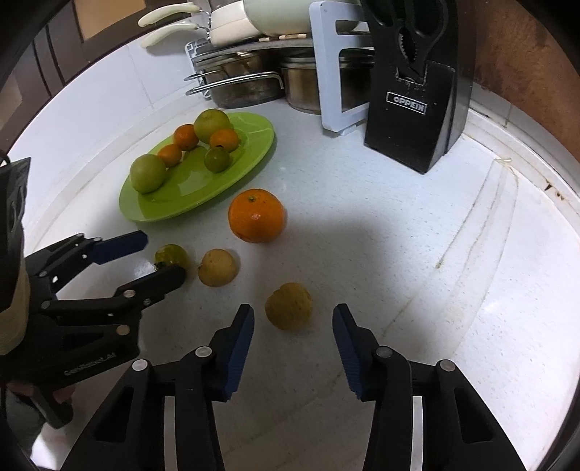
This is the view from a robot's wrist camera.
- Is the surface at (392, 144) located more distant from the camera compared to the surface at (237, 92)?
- no
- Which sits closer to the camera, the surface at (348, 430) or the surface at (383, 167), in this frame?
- the surface at (348, 430)
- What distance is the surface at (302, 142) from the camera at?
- approx. 9.8 inches
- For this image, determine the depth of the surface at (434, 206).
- approx. 6.8 inches
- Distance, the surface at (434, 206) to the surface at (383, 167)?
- approx. 2.6 inches
